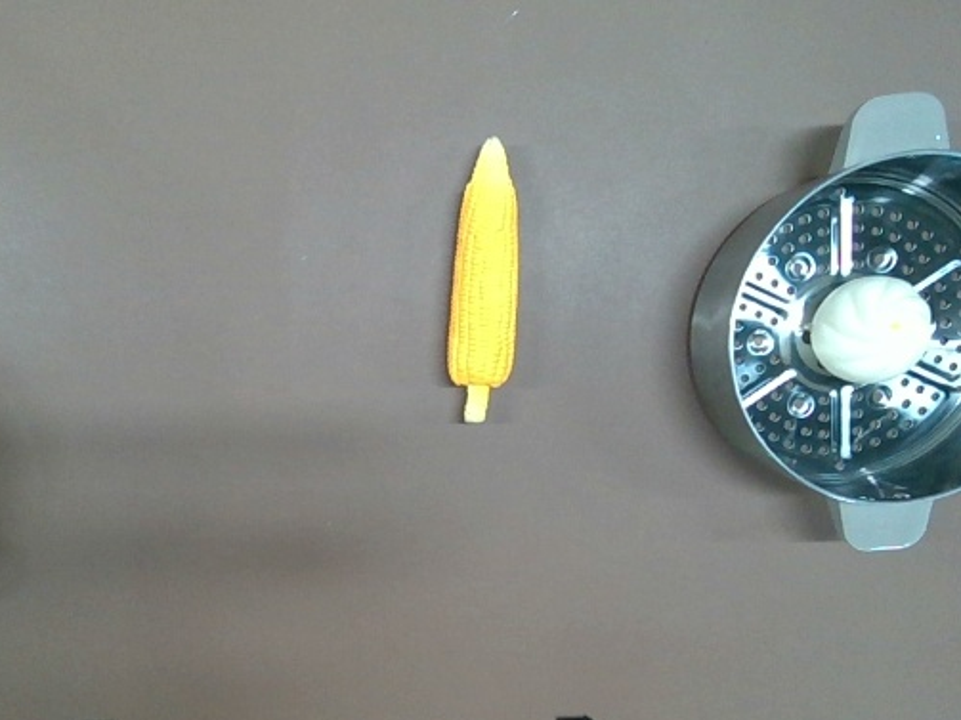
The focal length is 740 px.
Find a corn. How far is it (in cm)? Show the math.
Position in the image: (488, 233)
Opposite edges: (476, 421), (495, 137)
Apparent size = sqrt((495 - 476)**2 + (421 - 137)**2) = 285 px
Physical size ~ 20.9 cm
Distance from the camera = focal length * physical size / apparent size = 740 * 20.9 / 285 = 54.3 cm
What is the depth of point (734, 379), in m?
0.506
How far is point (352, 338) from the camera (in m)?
0.586
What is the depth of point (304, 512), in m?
0.614
